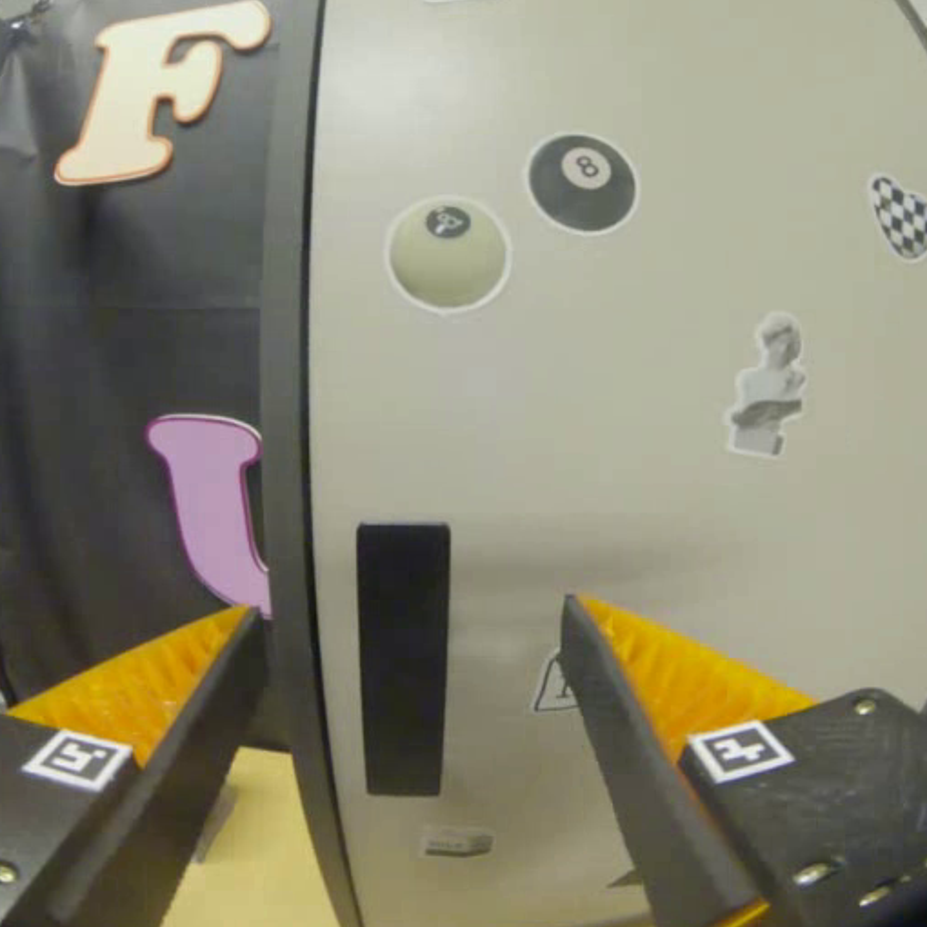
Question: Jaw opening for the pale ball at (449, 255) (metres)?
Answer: 0.042 m

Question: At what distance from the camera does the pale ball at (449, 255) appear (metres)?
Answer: 0.209 m

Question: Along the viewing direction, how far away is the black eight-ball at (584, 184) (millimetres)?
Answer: 212 mm

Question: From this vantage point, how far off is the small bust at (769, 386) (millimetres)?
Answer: 208 mm

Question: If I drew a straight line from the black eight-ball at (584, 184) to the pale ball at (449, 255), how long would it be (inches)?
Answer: 2.5 in

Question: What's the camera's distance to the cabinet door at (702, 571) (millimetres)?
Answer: 203 mm

